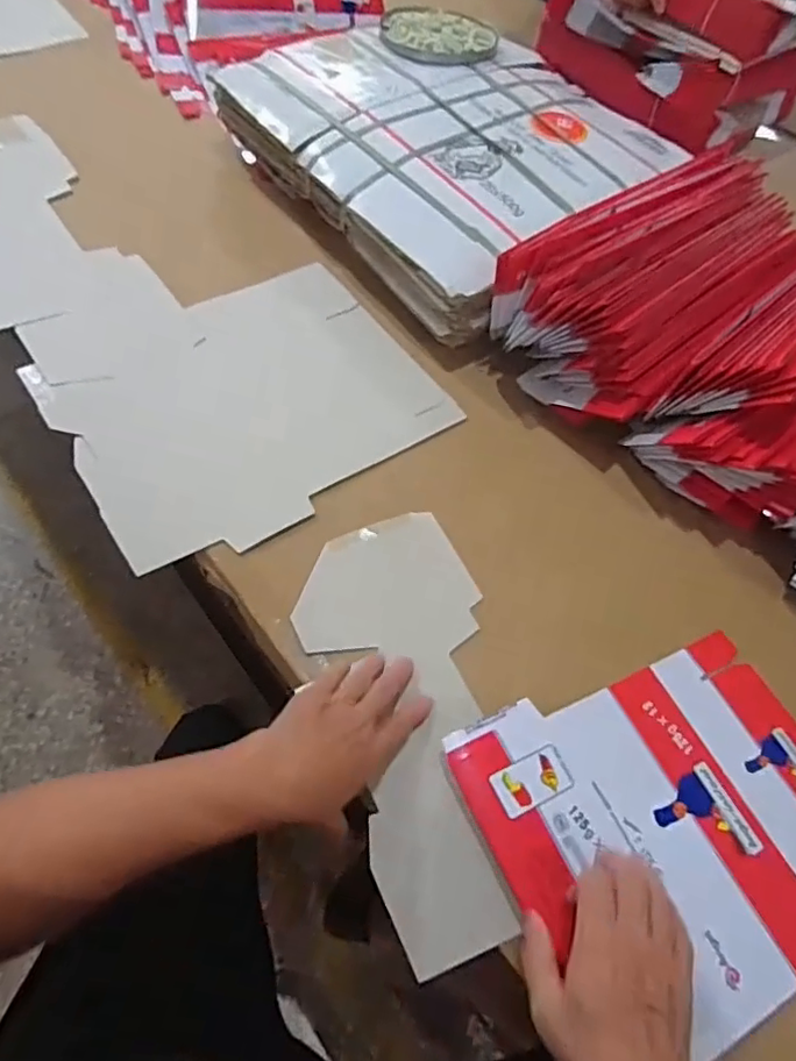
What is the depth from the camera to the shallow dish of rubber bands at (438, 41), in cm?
92.9
